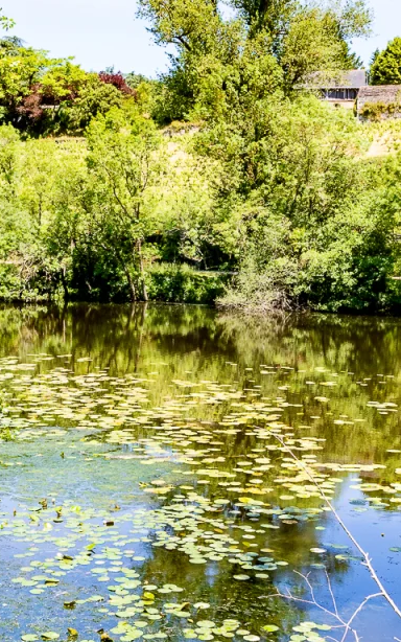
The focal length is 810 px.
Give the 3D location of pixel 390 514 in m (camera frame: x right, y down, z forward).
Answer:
(2.10, 2.15, 8.99)

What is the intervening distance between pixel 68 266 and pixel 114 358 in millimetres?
16436

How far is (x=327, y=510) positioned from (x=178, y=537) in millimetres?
2054

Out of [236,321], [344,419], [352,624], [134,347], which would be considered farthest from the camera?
[236,321]

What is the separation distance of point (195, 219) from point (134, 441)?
2254 cm

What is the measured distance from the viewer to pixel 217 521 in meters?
8.24

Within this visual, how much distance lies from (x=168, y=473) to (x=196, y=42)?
27162mm

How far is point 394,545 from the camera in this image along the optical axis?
8088mm

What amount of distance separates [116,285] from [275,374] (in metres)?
18.3

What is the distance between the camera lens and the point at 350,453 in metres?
11.2

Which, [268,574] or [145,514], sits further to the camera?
[145,514]

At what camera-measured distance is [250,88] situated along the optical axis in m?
31.8

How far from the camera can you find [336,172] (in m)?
30.2

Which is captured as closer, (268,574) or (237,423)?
(268,574)

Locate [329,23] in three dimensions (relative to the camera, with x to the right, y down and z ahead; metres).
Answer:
(5.08, -11.75, 32.99)

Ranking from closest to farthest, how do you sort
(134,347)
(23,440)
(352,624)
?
(352,624) < (23,440) < (134,347)

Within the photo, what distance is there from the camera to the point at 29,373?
52.2ft

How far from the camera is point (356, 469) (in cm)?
1047

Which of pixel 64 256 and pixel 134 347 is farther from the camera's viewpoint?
pixel 64 256

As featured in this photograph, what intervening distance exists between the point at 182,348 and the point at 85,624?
48.6ft

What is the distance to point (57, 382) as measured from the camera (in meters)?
15.3

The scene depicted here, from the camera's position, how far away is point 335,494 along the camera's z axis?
943 cm

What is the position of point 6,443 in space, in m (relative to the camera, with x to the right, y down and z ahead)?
(-2.68, 1.70, 11.02)
